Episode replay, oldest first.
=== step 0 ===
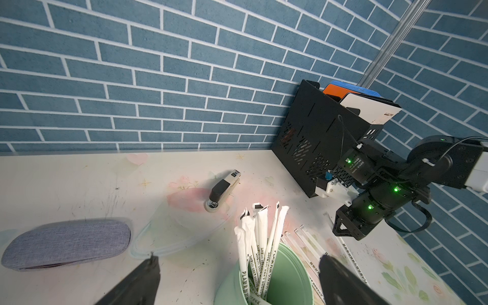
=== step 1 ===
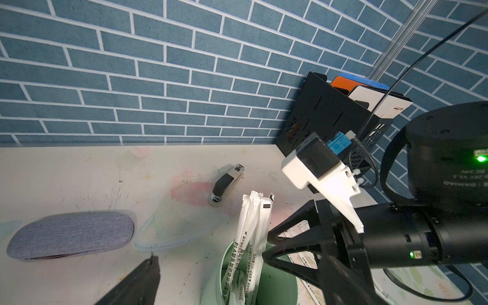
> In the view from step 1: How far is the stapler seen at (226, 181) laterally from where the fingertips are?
Left 3.0 centimetres.
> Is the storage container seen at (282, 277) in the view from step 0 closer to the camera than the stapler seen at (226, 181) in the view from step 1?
Yep.
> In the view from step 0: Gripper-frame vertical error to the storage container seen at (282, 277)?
Down 16.4 centimetres.
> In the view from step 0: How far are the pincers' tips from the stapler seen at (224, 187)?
33.8 centimetres.
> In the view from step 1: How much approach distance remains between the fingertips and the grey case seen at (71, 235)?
14.1 centimetres.
